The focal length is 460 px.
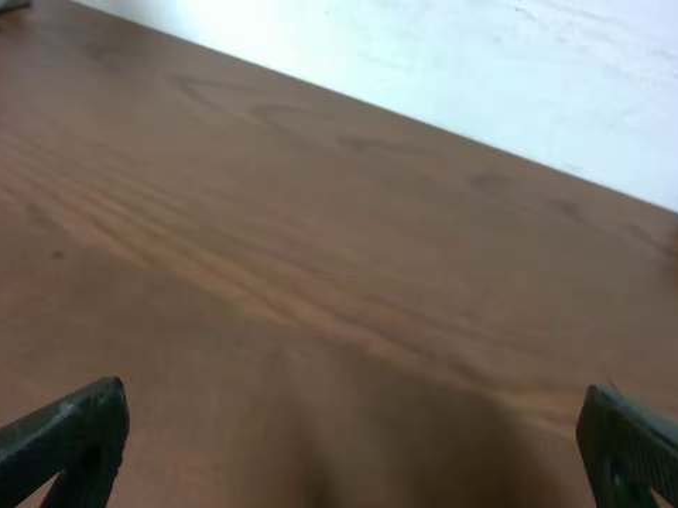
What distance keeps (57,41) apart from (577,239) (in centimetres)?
58.2

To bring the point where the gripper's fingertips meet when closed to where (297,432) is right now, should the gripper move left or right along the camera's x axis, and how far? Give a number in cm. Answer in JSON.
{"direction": "left", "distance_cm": 2.4}

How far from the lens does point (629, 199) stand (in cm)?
50.3

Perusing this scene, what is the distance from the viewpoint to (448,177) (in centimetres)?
45.7

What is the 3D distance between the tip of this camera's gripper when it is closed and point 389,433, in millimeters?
162

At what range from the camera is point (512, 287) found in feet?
1.16

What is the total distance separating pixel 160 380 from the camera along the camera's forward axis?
24.2cm

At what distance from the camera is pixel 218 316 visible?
27.9cm

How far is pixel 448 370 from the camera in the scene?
0.924 feet

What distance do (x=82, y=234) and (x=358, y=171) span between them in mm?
235

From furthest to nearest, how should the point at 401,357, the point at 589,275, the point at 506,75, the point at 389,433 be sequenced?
1. the point at 506,75
2. the point at 589,275
3. the point at 401,357
4. the point at 389,433

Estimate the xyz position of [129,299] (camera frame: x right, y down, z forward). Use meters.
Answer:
(-0.124, 0.027, 0.275)

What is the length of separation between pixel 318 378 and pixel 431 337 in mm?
83

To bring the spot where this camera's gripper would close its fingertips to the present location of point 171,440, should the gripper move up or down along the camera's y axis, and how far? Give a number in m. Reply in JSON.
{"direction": "down", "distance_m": 0.055}

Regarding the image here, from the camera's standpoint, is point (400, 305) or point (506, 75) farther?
point (506, 75)

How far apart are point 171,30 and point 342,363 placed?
51.1 cm

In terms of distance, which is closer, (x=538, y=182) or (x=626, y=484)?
(x=626, y=484)

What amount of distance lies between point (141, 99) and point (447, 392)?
39.2cm

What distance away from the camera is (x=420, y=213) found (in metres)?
0.40

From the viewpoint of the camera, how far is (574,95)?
46.8 cm

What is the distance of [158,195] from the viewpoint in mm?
351

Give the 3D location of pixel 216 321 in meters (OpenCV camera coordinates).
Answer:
(-0.073, 0.040, 0.276)

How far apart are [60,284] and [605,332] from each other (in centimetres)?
37.1

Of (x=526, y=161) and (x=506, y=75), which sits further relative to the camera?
(x=526, y=161)

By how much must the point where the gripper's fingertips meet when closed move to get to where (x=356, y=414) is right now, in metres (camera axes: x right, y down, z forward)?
(0.007, 0.052, 0.153)

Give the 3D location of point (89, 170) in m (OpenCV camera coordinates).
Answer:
(-0.192, -0.065, 0.357)

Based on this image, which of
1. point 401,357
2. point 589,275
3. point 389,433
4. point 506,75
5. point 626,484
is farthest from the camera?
point 506,75
